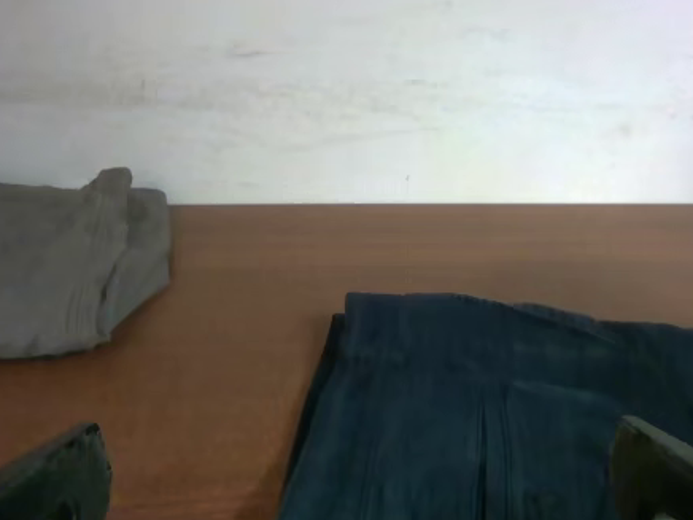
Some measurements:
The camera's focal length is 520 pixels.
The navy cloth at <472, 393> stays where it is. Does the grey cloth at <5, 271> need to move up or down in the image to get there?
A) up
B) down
B
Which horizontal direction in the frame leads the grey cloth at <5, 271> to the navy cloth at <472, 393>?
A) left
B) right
B
